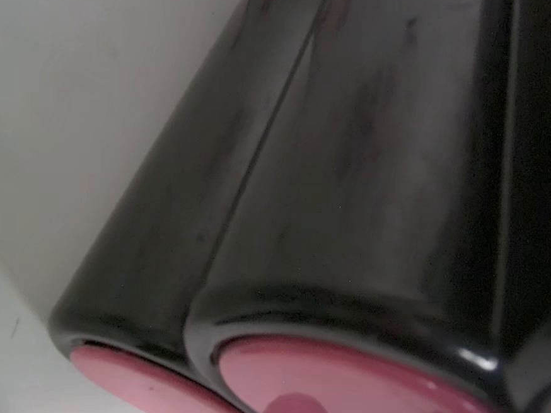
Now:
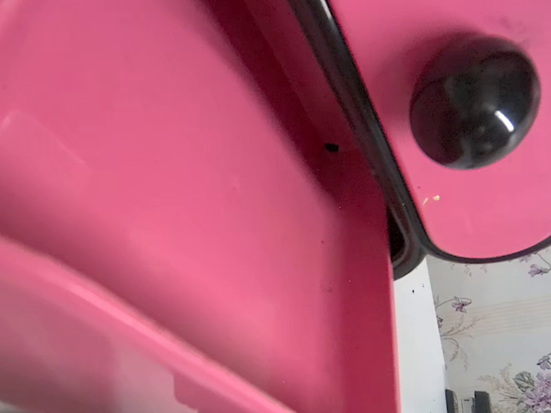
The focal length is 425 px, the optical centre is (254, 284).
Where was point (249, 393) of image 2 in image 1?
moved
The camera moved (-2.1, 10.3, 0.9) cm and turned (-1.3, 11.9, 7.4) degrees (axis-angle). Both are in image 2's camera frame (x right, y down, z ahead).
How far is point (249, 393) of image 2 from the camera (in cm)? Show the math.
Match in image 1: it moved, so can't triangulate
Depth ≈ 7.2 cm
